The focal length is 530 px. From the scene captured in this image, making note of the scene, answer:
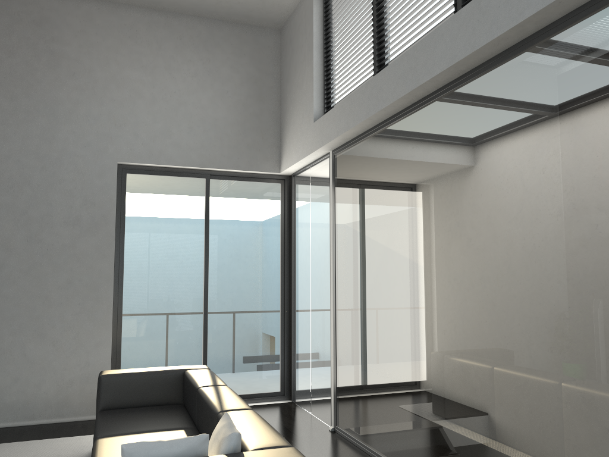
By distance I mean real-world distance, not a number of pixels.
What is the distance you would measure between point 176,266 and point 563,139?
4.43m

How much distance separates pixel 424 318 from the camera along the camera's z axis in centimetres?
361

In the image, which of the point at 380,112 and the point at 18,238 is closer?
the point at 380,112

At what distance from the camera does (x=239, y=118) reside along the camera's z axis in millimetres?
6254

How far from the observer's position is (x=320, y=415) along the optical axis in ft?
17.6

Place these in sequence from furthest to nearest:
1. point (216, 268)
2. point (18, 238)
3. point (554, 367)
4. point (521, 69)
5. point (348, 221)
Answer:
point (216, 268)
point (18, 238)
point (348, 221)
point (521, 69)
point (554, 367)

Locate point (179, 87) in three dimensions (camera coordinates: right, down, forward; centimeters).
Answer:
(-143, -162, 604)

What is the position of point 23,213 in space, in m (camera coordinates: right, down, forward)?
(-2.87, -0.15, 5.38)

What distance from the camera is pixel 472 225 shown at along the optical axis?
3160 mm

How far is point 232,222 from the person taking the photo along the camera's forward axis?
6242mm

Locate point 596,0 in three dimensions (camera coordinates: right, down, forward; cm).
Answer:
(132, -103, 238)

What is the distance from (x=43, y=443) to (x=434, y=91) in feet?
14.2

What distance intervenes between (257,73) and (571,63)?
4.43m

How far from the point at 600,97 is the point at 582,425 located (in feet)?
4.83

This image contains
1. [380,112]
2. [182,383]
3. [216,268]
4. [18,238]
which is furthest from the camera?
[216,268]

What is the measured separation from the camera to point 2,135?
5.38 meters

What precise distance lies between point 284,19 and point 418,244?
12.4ft

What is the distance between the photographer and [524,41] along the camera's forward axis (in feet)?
9.16

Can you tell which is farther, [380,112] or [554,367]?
[380,112]

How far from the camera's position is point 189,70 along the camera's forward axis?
20.0 ft

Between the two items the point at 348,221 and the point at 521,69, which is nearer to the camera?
the point at 521,69

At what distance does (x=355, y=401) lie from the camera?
4588 millimetres

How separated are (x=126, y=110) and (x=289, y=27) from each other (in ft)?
6.92
